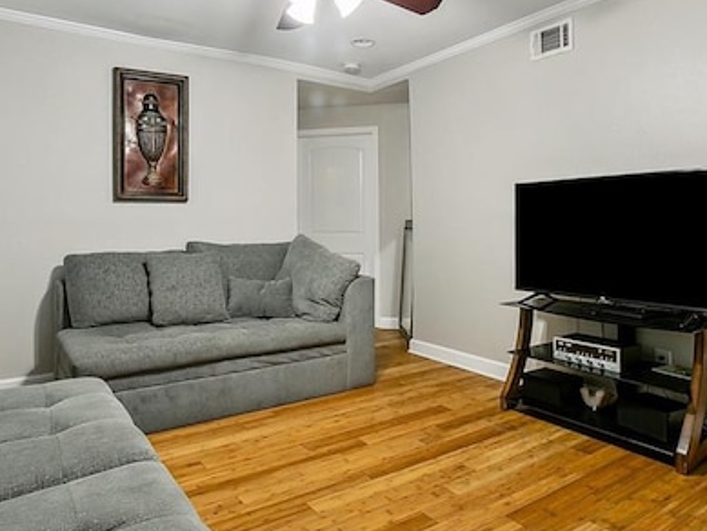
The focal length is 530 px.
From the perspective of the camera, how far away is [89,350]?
9.14ft

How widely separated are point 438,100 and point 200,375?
2795mm

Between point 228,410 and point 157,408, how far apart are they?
0.42 m

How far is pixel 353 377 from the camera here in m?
3.61

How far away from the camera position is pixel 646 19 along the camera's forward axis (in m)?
2.93

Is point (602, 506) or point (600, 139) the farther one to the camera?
point (600, 139)

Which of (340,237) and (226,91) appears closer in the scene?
(226,91)

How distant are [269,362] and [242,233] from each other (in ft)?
4.79

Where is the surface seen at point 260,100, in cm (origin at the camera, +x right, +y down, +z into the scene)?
(-79, -141, 438)

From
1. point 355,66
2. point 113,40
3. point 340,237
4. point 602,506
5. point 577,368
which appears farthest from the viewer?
point 340,237

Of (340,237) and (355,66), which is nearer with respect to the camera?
(355,66)

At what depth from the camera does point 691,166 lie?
279 centimetres

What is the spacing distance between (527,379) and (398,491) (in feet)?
4.16

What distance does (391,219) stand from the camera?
221 inches

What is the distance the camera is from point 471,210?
4.01 m

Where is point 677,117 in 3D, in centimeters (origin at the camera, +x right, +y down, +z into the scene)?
(173, -80, 284)

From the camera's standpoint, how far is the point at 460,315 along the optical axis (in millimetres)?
4167

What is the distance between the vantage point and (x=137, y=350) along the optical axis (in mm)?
2829

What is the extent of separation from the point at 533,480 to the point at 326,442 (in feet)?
3.27

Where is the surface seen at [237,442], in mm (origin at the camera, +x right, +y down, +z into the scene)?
(-607, 909, 2772)

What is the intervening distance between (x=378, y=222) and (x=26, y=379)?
11.5 ft

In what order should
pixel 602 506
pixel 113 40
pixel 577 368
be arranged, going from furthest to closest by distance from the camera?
1. pixel 113 40
2. pixel 577 368
3. pixel 602 506

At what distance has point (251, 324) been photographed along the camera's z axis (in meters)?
3.46
